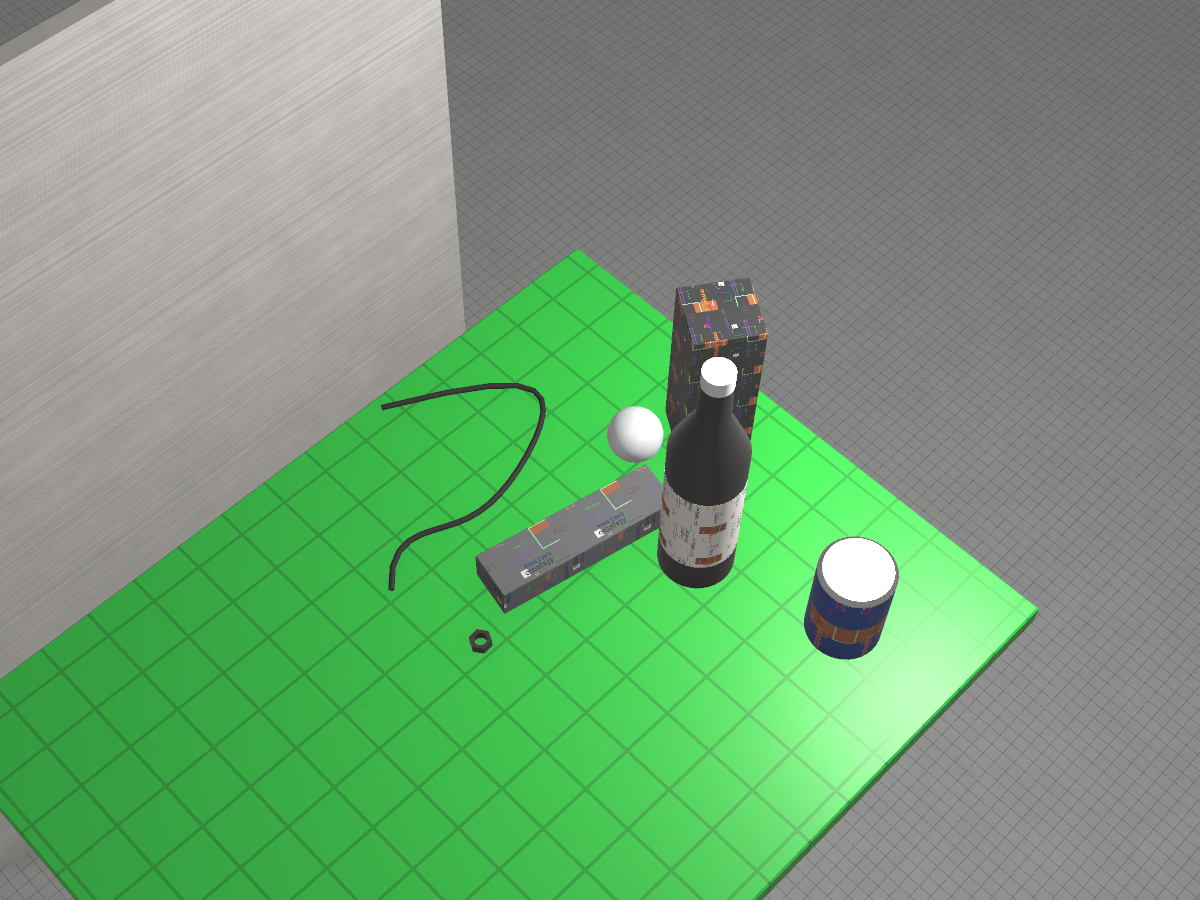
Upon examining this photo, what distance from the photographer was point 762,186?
296.5 centimetres

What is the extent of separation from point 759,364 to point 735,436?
149mm

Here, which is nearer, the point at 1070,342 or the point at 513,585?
the point at 513,585

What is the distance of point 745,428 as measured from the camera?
1697 millimetres

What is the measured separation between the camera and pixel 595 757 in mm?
1551

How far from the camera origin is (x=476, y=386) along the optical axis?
177.3 cm

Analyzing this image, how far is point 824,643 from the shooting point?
159.5 centimetres

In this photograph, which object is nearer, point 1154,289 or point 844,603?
point 844,603

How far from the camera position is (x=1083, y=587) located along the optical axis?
8.304ft

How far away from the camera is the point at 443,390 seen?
5.807 ft

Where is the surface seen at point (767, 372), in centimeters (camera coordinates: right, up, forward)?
(26.9, 12.4, 274.1)

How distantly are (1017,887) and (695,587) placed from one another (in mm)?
897

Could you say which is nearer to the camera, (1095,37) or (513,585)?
(513,585)

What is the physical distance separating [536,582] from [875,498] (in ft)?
1.172

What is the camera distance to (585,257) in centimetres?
188.1

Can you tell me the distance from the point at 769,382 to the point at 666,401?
3.284 ft

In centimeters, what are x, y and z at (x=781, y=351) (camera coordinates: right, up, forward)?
(29.4, 15.9, 276.5)
